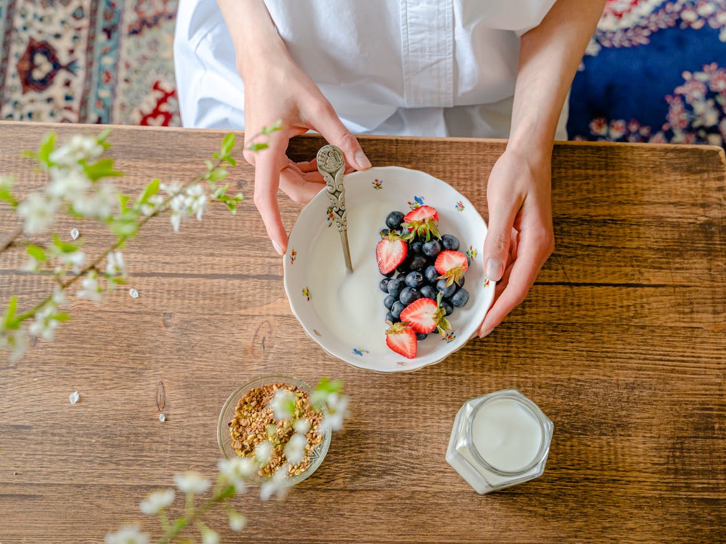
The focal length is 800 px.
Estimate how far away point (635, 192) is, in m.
0.841
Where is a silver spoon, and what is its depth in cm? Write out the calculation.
Position in the image: (336, 191)
Edges: (327, 146), (350, 272)
Apparent size = √((350 - 327)² + (272 - 146)²) = 128 px
Actual size ≈ 11.9 cm
Depth = focal length × actual size / apparent size = 800 × 11.9 / 128 = 74.4 cm
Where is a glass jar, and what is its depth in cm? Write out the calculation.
Position in the image: (499, 441)
Edges: (455, 470), (543, 413)
Apparent size = √((543 - 455)² + (470 - 413)²) = 105 px
Actual size ≈ 9.8 cm
Depth = focal length × actual size / apparent size = 800 × 9.8 / 105 = 74.7 cm
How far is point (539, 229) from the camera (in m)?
0.783
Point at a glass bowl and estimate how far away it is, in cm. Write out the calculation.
Position in the image: (231, 412)
Edges: (227, 398), (322, 462)
Apparent size = √((322 - 227)² + (462 - 398)²) = 115 px
Actual size ≈ 10.9 cm
Depth = focal length × actual size / apparent size = 800 × 10.9 / 115 = 75.8 cm
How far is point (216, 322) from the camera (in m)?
0.799
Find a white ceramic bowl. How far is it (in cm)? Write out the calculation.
Position in the image: (360, 293)
Edges: (313, 338), (450, 186)
Apparent size = √((450 - 313)² + (338 - 186)²) = 205 px
Actual size ≈ 20.5 cm
Depth = focal length × actual size / apparent size = 800 × 20.5 / 205 = 80.0 cm
